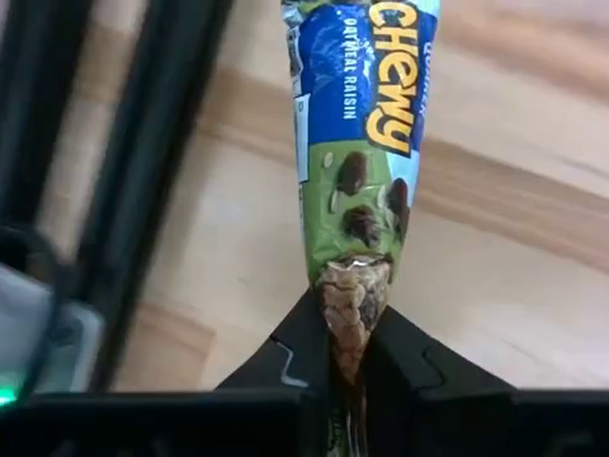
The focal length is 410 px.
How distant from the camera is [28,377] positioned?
138 mm

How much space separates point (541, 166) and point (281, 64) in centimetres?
9.2

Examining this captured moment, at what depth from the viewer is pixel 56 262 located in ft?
0.449

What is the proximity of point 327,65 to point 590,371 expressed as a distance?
0.126m

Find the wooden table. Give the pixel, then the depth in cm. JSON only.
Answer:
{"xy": [552, 255], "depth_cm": 13.0}

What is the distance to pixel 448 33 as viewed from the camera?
5.21 inches

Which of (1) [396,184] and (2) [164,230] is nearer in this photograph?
(1) [396,184]

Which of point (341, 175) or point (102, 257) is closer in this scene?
point (341, 175)

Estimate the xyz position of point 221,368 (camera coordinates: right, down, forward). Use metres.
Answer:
(-0.032, 0.054, 0.157)

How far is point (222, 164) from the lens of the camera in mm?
151

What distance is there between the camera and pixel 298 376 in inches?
2.41

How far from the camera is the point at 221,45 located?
0.486 feet

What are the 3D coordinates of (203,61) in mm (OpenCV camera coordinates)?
(-35, -57, 141)

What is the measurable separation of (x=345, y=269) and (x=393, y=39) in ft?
0.150

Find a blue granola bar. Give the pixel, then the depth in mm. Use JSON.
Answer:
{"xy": [358, 121], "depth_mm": 80}

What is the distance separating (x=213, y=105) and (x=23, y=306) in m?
0.100

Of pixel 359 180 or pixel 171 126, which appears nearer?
pixel 359 180

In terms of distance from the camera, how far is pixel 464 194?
0.134 meters

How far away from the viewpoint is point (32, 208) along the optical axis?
0.160 m
